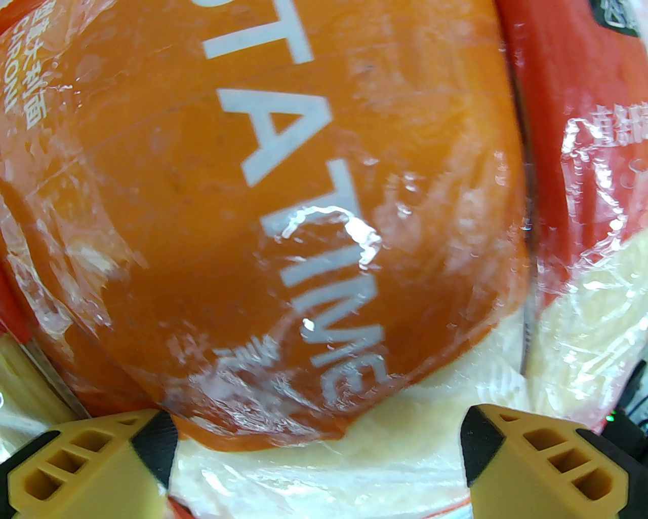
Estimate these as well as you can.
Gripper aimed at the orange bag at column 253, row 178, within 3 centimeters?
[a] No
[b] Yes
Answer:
a
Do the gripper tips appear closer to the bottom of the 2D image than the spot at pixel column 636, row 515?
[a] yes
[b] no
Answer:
b
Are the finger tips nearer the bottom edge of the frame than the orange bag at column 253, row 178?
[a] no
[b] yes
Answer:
b
